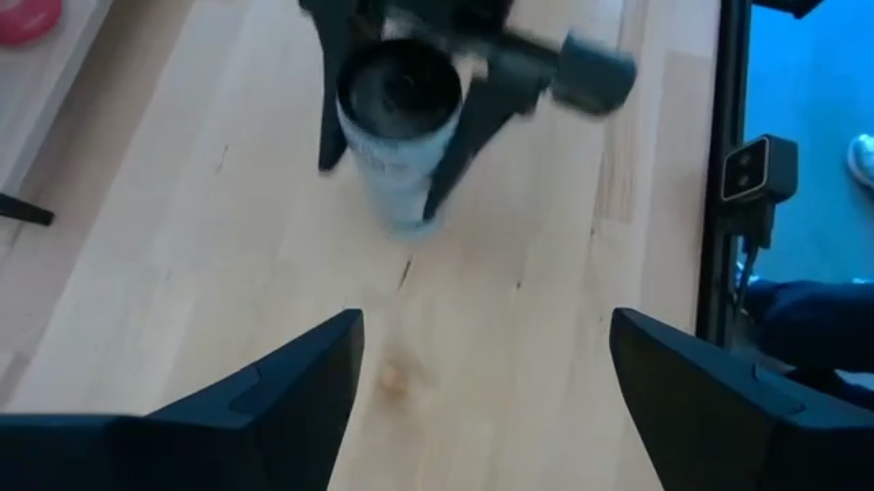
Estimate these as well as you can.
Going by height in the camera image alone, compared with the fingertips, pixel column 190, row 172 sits higher.
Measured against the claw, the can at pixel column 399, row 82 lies left.
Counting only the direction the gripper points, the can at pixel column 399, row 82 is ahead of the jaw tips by 4.4 inches.
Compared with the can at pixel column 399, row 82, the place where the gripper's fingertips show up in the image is lower.
